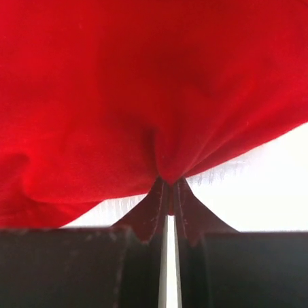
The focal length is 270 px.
The along-axis distance from the fingertips to the red t-shirt @ (159, 83) works out to 2.2 centimeters.
The lateral offset of the red t-shirt @ (159, 83) from the gripper fingertips is 0.5 centimeters left.
